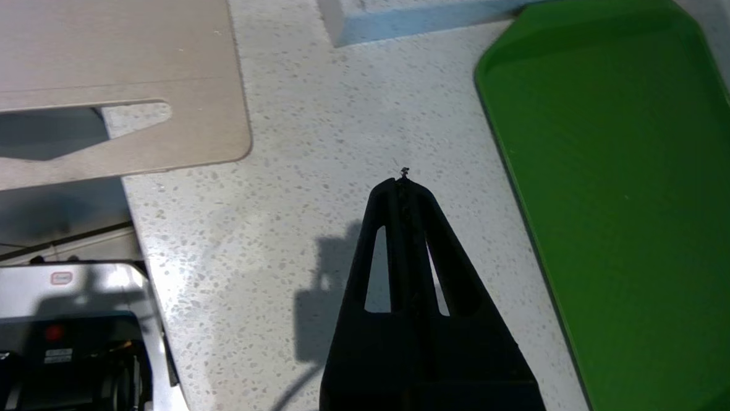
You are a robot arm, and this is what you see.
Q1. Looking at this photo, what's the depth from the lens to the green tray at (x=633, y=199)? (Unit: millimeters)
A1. 366mm

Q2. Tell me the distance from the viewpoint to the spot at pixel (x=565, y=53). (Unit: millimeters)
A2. 380mm

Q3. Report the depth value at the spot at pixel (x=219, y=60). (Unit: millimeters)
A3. 279mm

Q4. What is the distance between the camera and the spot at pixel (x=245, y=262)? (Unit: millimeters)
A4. 268mm

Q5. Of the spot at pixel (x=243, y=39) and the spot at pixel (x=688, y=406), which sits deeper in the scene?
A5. the spot at pixel (x=688, y=406)

